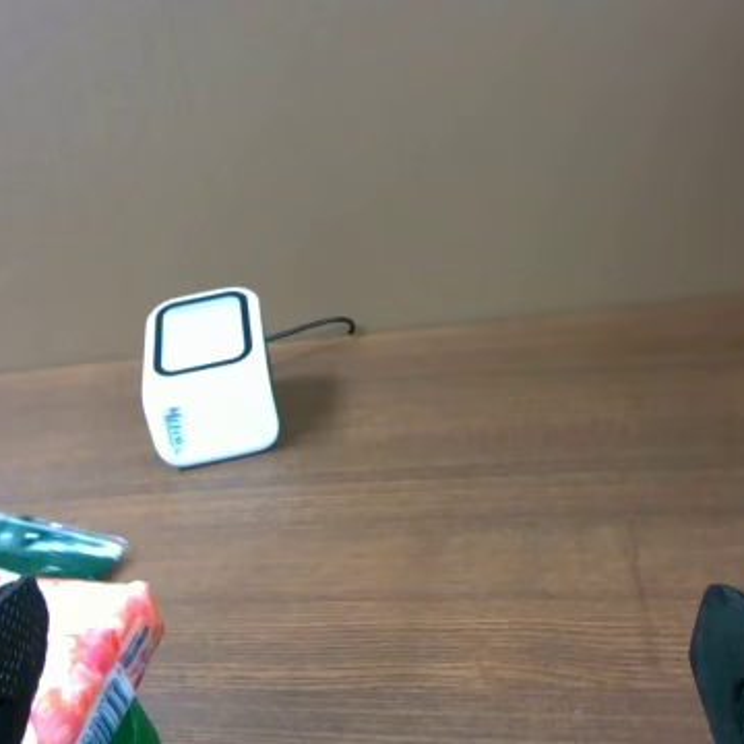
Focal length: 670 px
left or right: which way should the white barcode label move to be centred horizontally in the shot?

Right

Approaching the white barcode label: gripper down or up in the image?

Down

